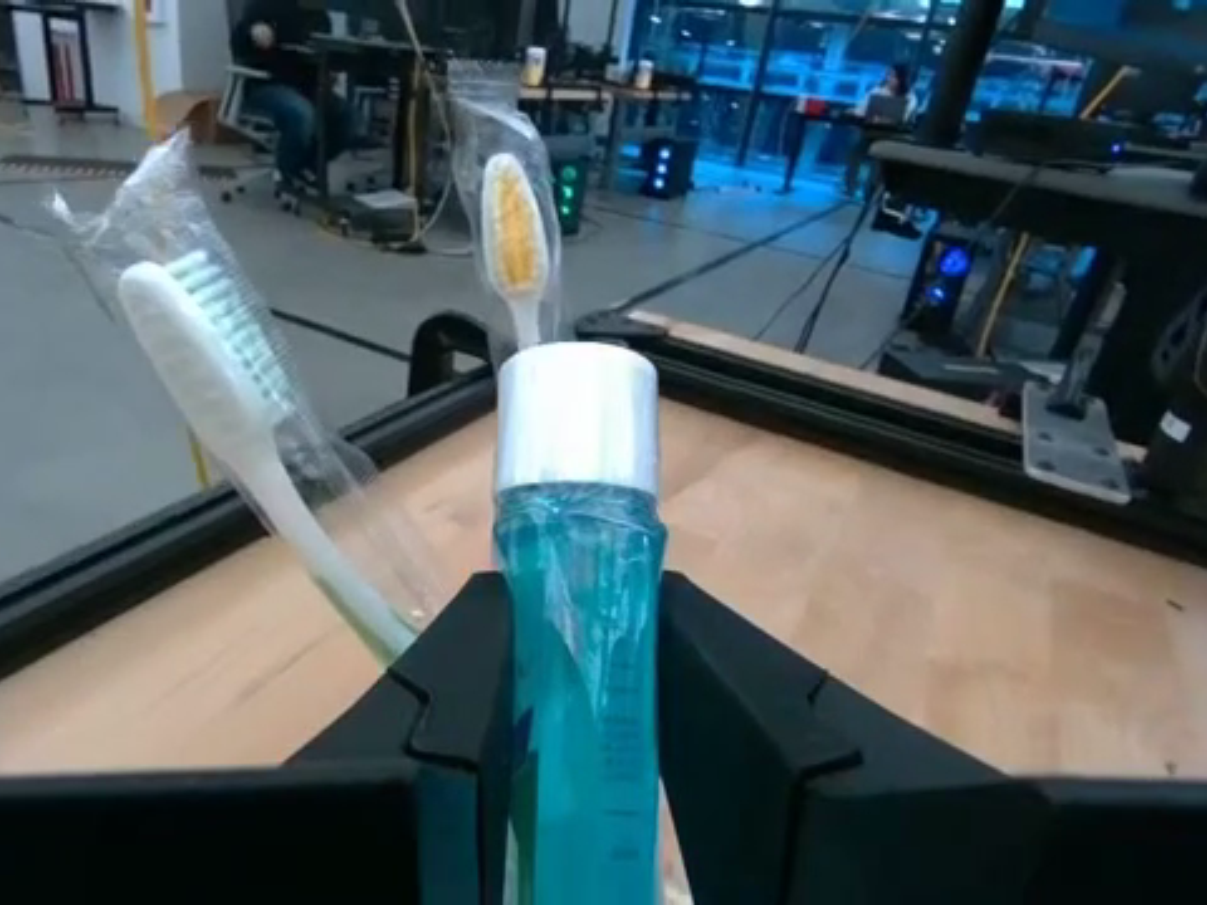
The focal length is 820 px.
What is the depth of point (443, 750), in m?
0.062
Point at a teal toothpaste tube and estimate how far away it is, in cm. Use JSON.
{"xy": [572, 657], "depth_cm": 8.8}
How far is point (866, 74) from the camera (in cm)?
491.4
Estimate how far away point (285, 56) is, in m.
4.167
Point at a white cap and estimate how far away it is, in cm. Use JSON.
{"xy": [572, 413], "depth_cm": 9.9}
